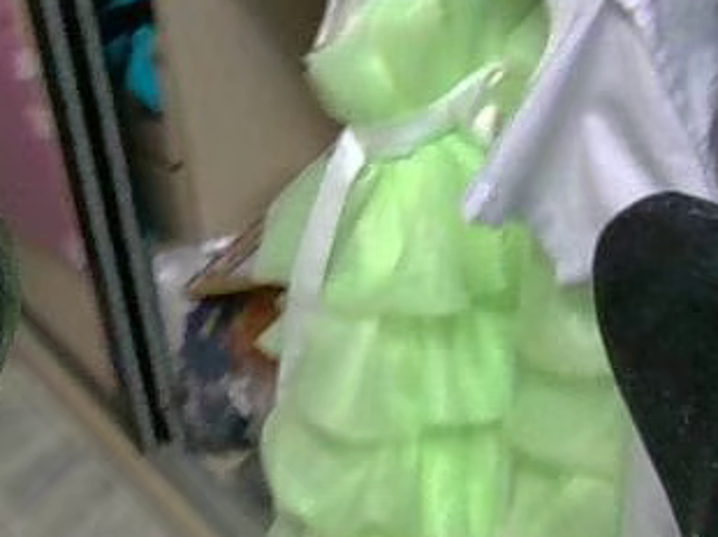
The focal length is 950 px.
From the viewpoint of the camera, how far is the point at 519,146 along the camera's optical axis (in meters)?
0.563

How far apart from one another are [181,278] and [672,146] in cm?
61.8

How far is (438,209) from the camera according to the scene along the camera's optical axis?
2.305 feet

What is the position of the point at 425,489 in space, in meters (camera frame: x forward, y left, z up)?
(0.782, -0.051, -0.176)

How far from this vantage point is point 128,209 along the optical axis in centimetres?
99.2

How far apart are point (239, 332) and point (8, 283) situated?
85.6 cm

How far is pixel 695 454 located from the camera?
0.089 m

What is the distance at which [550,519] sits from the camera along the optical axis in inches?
28.63

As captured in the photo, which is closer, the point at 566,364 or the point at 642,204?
the point at 642,204

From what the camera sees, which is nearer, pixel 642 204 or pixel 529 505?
pixel 642 204

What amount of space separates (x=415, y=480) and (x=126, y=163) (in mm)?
455

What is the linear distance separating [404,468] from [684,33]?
410 millimetres

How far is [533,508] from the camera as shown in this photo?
74.3 centimetres

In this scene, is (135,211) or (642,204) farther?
(135,211)

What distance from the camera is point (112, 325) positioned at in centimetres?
105.4

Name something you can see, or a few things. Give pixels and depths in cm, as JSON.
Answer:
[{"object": "white shirt", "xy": [663, 63], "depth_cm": 51.6}, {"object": "pale green ruffled dress", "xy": [418, 387], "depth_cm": 75.5}]

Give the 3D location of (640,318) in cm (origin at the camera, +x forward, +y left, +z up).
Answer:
(9.4, -2.7, -0.5)

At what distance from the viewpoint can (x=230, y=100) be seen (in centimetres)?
98.8
